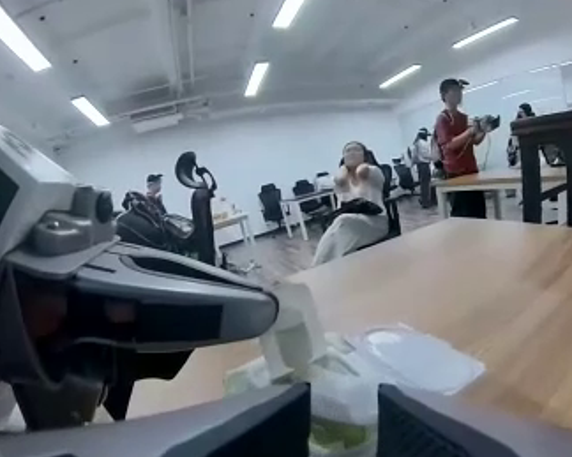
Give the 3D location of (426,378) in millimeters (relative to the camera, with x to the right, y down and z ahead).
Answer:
(81, 89, 128)

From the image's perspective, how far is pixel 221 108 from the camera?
19.138 ft

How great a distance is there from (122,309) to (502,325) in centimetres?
31.7

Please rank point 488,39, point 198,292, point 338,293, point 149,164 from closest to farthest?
point 198,292 → point 338,293 → point 488,39 → point 149,164

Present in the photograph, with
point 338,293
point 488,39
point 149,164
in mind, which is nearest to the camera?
point 338,293

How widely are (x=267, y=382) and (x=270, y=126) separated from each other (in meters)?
6.594

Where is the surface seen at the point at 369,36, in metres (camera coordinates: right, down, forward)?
(1.494, -3.871, 4.587)

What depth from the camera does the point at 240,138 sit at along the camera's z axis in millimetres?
6167

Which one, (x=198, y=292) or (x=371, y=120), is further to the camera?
(x=371, y=120)

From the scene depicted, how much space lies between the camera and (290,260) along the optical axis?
392.8 centimetres

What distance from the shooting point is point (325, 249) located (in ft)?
5.284

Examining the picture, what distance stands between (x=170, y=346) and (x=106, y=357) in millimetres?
55

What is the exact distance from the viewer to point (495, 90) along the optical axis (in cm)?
395.8

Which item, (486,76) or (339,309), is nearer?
(339,309)

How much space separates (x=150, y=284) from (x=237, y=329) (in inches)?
1.88

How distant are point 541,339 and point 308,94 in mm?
6631

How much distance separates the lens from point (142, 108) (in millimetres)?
5058

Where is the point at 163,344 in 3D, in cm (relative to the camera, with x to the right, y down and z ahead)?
(-6.0, 5.3, 11.8)

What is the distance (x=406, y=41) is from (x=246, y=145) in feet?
13.838

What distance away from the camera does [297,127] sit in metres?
6.311

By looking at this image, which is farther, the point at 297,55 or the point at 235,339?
the point at 297,55

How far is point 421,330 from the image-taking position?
0.251 meters

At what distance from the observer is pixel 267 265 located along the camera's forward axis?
4041 millimetres
